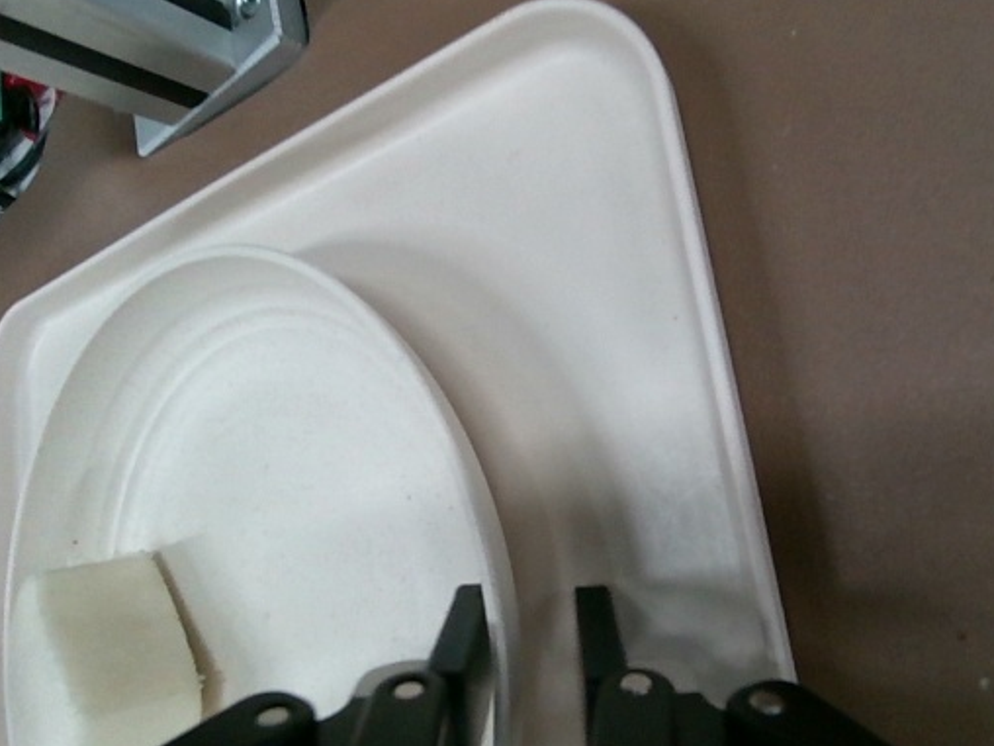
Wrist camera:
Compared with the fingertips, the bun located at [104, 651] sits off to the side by twelve centimetres left.
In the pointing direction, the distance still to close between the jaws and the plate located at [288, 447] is six centimetres.
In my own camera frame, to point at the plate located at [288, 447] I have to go up.
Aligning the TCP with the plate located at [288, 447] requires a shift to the left.
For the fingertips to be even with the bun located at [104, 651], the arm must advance four centimetres.
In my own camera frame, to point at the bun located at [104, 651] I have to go down.
